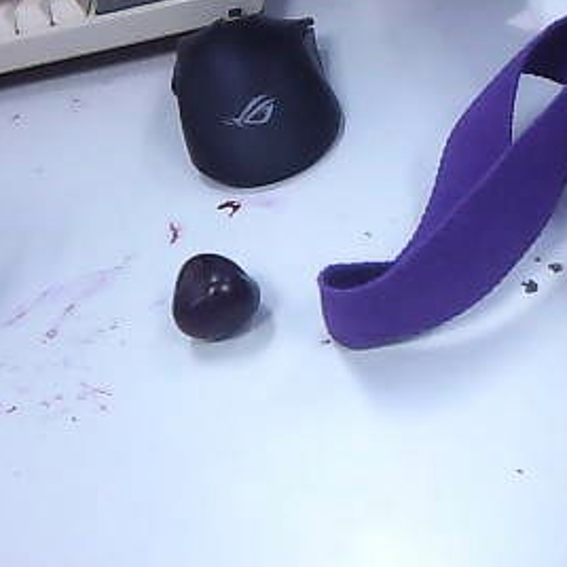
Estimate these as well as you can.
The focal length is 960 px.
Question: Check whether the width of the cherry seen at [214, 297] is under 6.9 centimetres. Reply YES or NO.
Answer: YES

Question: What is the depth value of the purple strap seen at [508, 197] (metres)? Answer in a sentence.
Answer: The estimated depth of the purple strap seen at [508, 197] from the camera is 0.295 metres.

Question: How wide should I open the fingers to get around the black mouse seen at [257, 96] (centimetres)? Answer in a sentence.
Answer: To fit around the black mouse seen at [257, 96], the fingers should spread 6.5 centimetres.

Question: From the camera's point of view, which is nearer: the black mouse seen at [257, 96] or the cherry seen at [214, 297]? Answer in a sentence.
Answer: Looking at the black mouse seen at [257, 96] and the cherry seen at [214, 297], the camera sits closer to the cherry.

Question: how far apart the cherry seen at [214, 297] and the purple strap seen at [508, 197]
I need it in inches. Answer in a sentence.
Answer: The segment joining the cherry seen at [214, 297] and the purple strap seen at [508, 197] has a length of 3.9 inches.

